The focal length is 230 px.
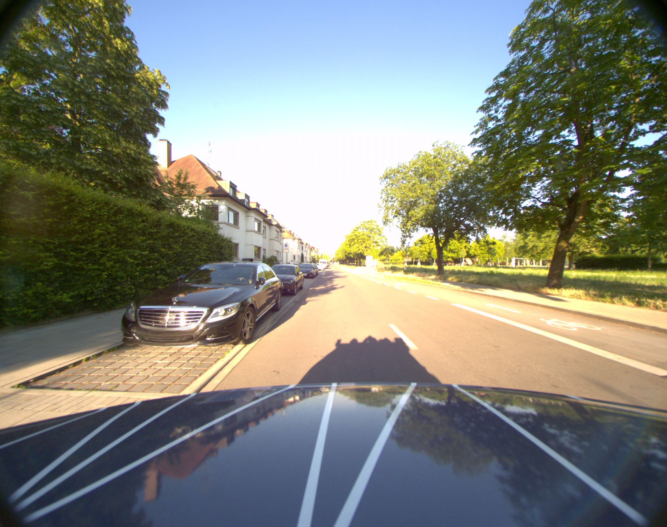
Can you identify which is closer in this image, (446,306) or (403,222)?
(446,306)

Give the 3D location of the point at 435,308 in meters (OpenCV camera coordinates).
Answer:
(3.35, 1.40, 7.83)

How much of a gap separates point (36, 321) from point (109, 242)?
85.6 inches

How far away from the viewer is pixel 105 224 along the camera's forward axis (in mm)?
5838

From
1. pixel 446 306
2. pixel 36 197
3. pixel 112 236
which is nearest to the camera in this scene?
pixel 36 197

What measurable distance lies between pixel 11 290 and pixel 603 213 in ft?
60.6

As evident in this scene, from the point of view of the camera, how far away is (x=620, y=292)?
9.77 metres

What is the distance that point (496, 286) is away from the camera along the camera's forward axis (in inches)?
478

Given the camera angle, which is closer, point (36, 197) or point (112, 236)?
point (36, 197)

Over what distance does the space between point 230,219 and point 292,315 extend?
66.6ft

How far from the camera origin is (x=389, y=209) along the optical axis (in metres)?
18.9

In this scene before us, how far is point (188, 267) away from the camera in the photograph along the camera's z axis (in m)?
9.39

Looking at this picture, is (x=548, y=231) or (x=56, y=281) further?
(x=548, y=231)

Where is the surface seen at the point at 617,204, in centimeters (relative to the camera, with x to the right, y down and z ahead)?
(1167, -252, 968)

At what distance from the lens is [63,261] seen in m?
4.94

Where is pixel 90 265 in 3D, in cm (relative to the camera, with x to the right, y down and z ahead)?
(-578, -2, 554)

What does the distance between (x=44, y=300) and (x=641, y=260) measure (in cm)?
5230

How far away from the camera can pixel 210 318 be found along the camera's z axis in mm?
3565

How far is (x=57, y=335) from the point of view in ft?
15.5

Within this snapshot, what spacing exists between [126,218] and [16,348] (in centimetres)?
363

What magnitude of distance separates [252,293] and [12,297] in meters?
4.24

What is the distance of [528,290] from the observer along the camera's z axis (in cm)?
1031

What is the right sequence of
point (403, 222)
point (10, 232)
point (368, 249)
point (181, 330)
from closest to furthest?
point (181, 330) < point (10, 232) < point (403, 222) < point (368, 249)
